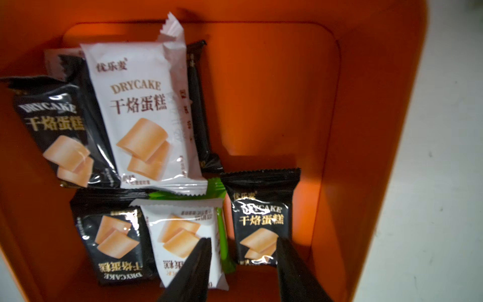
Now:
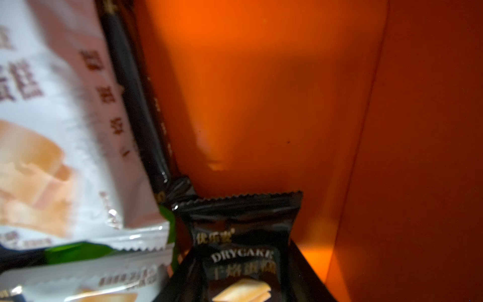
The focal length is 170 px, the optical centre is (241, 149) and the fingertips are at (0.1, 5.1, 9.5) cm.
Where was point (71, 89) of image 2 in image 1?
[177, 107]
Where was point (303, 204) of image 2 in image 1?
[301, 177]
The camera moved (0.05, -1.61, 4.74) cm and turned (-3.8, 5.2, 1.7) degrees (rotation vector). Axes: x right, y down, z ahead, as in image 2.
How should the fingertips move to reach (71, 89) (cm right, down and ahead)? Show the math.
Match in image 1: (177, 107)
Lens distortion: small
With the camera's turn undone = (177, 107) rotated by (3.8, -5.2, -1.7) degrees = (156, 95)
Parallax in x = 156 - 71 = 85 px
Pixels from centre = 156 - 241 = -85 px
Depth = (focal length * move right - pixels from centre * move ahead) / parallax = (170 * 0.05 - (-85) * 4.74) / 85 = (8.5 - (-402.9)) / 85 = 411.4 / 85 = 4.8 cm
Right of the camera = (x - centre x) * depth / focal length = (71 - 241) * 4.8 / 170 = -4.8 cm
Down from the camera = (y - centre y) * depth / focal length = (89 - 149) * 4.8 / 170 = -1.7 cm
Offset = (right, down, depth) - fingertips = (-4.8, -1.7, 4.8) - (0.1, 5.1, 9.5) = (-4.9, -6.8, -4.7) cm
Between the fingers? no
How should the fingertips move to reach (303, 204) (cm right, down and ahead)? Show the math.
Match in image 1: (301, 177)
Lens distortion: small
With the camera's turn undone = (301, 177) rotated by (3.8, -5.2, -1.7) degrees = (284, 163)
Parallax in y = 163 - 204 = -41 px
Pixels from centre = 163 - 149 = 14 px
Depth = (focal length * move down - pixels from centre * move ahead) / parallax = (170 * (-1.61) - 14 * 4.74) / (-41) = (-273.7 - 66.36) / (-41) = -340.06 / (-41) = 8.3 cm
Right of the camera: about 3.0 cm
Down from the camera: about 2.5 cm
Offset = (right, down, depth) - fingertips = (3.0, 2.5, 8.3) - (0.1, 5.1, 9.5) = (2.9, -2.6, -1.2) cm
Between the fingers? no
